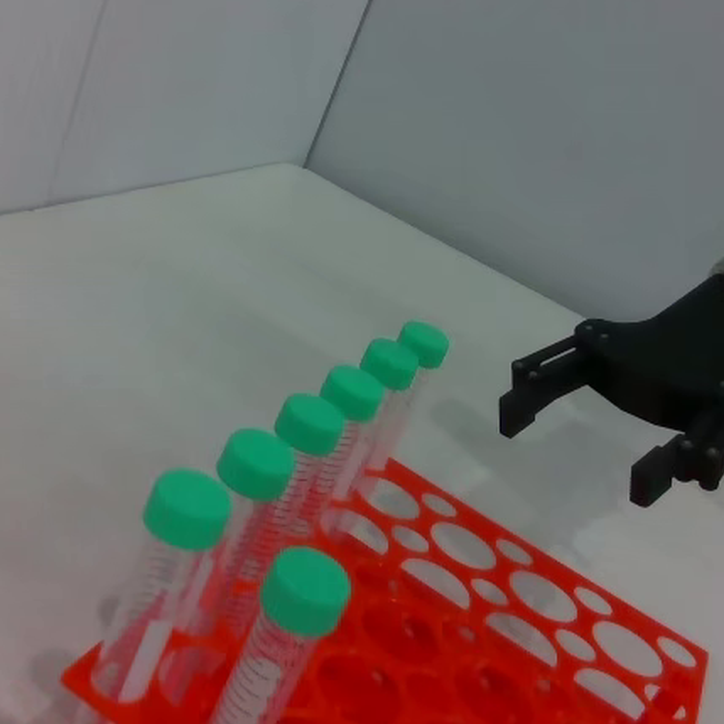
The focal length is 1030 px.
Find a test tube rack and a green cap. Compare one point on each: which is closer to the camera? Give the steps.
Test tube rack: at (471, 633), depth ≈ 37.7 cm
Green cap: at (306, 586), depth ≈ 25.1 cm
Comparison: 25.1 < 37.7
Closer to the camera: green cap
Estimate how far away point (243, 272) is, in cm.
72.4
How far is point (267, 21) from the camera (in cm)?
82.4
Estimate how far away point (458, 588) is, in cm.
41.4
